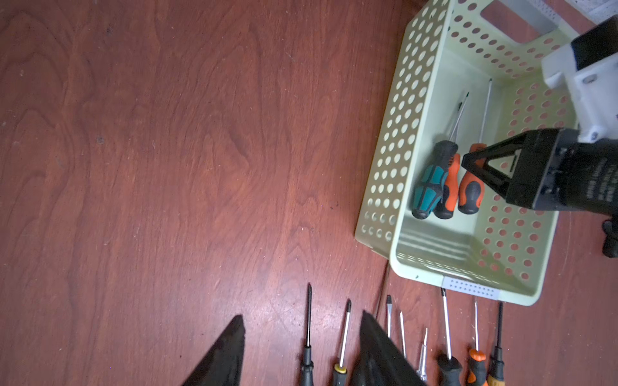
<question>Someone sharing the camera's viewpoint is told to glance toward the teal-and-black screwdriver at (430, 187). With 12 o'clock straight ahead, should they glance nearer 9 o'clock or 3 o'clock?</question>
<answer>3 o'clock.</answer>
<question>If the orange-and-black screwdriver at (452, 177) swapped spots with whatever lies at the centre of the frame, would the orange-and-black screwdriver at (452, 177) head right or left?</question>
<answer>Left.</answer>
